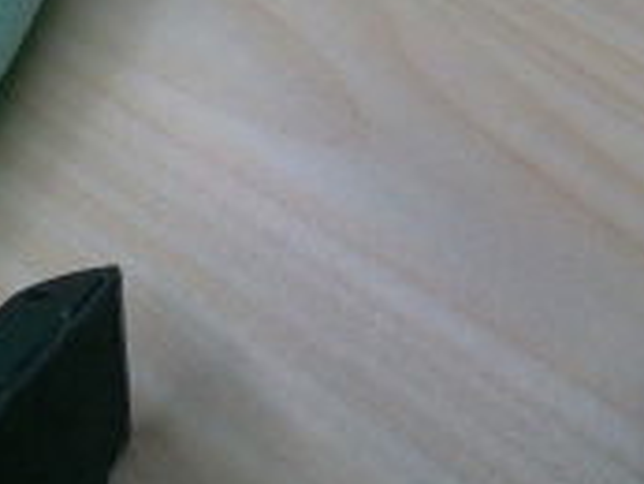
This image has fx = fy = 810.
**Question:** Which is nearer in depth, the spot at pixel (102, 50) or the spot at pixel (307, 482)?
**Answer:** The spot at pixel (307, 482)

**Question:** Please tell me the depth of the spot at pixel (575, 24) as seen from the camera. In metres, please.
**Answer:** 0.135 m

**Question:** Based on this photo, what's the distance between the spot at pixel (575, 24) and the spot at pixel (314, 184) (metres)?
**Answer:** 0.054 m

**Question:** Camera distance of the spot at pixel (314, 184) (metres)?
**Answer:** 0.121 m

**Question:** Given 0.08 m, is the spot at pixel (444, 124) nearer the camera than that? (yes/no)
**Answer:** No

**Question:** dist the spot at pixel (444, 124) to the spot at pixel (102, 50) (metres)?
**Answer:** 0.058 m

